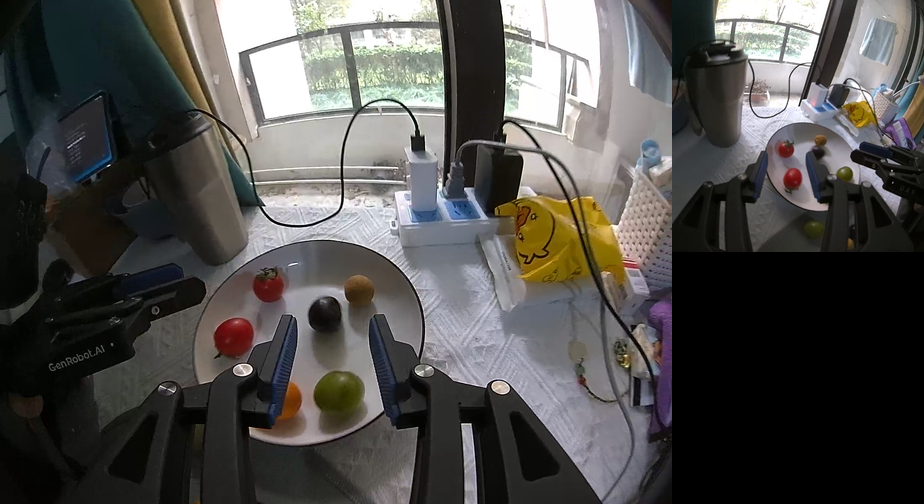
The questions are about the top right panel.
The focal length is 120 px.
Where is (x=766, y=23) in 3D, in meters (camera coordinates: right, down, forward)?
(-0.384, -1.401, 1.124)

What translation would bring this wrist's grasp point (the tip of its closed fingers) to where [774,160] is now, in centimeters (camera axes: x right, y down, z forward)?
(-2.3, 2.3, 5.5)

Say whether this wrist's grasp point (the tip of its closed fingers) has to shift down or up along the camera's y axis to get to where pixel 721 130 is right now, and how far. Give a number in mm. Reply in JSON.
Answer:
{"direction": "up", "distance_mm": 27}

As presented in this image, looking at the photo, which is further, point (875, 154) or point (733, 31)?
point (733, 31)

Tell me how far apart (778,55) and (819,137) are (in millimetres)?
1754

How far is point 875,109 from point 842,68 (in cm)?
191.6

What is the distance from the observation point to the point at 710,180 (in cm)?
13.0

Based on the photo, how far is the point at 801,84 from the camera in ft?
6.138

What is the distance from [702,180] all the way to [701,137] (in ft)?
0.301

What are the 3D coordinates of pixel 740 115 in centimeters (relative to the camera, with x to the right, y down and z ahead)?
(-9.3, -1.6, 17.5)

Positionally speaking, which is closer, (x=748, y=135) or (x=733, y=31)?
(x=748, y=135)

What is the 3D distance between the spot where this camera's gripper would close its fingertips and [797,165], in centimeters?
7.9

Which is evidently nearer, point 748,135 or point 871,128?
point 748,135

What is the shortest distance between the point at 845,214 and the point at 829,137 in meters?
0.214

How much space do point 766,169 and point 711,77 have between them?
4.48 inches

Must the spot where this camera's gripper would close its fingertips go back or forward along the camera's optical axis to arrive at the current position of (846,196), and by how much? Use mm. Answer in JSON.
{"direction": "back", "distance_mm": 71}

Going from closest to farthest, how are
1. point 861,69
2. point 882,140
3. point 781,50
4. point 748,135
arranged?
point 748,135 → point 882,140 → point 781,50 → point 861,69

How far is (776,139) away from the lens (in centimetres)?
20.5

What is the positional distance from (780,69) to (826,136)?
163.4 cm

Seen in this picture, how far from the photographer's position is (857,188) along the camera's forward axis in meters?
0.071

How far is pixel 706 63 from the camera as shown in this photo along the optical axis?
0.278 ft

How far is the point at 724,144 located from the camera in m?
0.178

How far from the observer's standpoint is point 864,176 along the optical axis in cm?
22.2

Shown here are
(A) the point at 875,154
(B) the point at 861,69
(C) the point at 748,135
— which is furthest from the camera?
(B) the point at 861,69

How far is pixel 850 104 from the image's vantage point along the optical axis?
0.322 meters

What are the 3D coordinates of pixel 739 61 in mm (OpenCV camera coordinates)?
(-65, -74, 108)

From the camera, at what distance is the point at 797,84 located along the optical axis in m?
1.851
